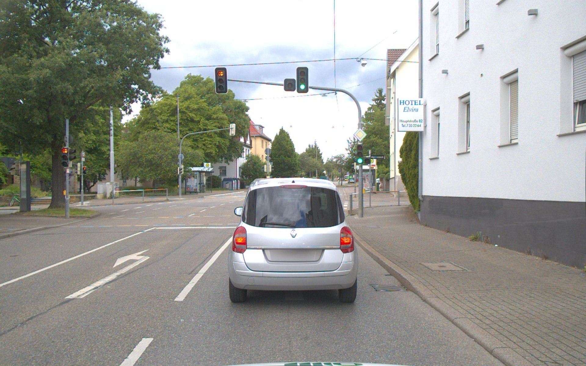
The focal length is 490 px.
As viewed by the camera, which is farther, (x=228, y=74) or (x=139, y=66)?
(x=139, y=66)

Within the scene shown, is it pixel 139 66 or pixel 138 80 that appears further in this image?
pixel 138 80

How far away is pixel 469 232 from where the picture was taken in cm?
1235

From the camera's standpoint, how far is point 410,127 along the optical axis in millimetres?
15589

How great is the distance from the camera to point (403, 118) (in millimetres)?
15574

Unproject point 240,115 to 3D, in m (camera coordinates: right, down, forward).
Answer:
(-7.94, -8.61, 68.74)

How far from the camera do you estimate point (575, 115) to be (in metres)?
8.41

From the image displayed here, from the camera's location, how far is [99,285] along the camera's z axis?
7344 millimetres

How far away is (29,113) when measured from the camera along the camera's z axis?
2255 centimetres

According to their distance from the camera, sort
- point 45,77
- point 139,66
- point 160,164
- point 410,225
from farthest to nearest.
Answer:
1. point 160,164
2. point 139,66
3. point 45,77
4. point 410,225

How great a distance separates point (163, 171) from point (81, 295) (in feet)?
139

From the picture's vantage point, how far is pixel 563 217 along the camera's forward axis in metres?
8.40

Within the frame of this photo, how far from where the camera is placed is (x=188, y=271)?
8.49 meters

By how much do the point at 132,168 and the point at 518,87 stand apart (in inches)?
1734

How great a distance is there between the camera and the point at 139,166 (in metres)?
48.8

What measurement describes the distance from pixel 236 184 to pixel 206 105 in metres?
12.9

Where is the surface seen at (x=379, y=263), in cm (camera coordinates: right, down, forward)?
(156, 150, 935)

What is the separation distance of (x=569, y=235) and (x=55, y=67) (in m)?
19.7

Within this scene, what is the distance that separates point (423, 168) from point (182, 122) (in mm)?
49253

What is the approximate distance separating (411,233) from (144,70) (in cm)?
2179

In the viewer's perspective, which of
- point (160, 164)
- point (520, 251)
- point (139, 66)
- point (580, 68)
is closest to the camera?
point (580, 68)

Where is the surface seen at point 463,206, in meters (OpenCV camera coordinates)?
(4.25, 0.65, 12.66)

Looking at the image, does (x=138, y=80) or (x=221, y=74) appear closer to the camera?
(x=221, y=74)
